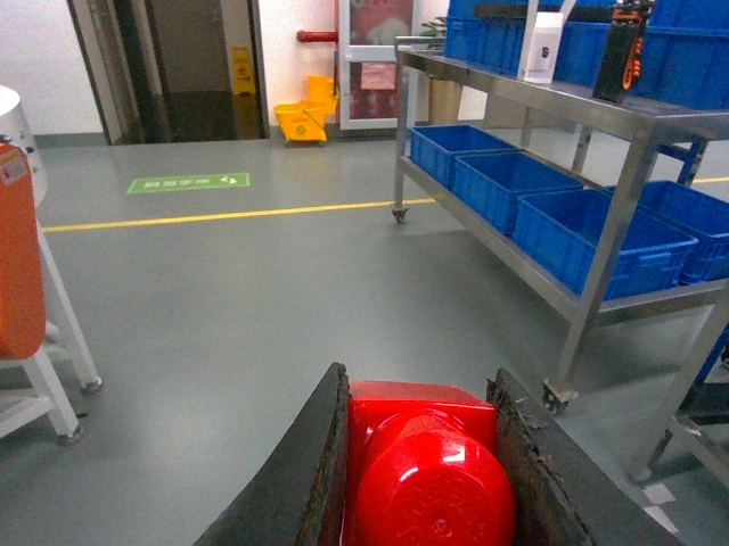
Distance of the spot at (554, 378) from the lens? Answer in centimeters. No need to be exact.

about 139 cm

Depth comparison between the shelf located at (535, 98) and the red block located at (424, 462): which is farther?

the shelf

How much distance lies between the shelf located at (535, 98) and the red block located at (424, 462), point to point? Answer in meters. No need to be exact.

about 1.44 m

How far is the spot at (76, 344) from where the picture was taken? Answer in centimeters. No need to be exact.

about 137 cm

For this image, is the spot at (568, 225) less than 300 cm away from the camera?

yes

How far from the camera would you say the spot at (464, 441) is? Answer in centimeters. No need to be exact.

about 7 cm

